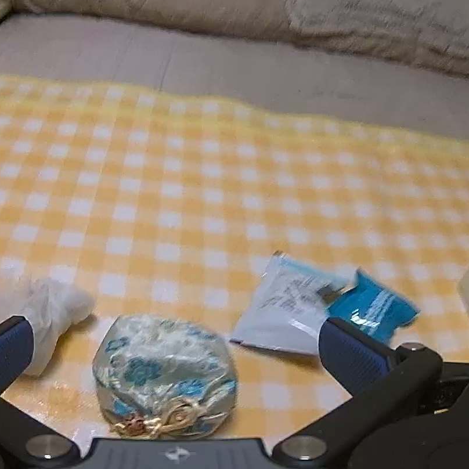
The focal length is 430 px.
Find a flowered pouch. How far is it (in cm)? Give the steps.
Location: (166, 371)
Edge pixels: (93, 376), (237, 376)
Size in pixels = 237 - 93 = 144 px
Real size ~ 8.3 cm
Distance = focal length * real size / size in pixels = 430 * 8.3 / 144 = 24.8 cm
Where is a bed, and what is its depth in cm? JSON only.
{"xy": [154, 57], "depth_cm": 63.2}
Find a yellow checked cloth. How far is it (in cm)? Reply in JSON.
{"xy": [119, 191], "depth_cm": 40.1}
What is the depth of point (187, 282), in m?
0.335
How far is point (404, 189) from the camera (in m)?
0.450
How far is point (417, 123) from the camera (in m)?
0.564
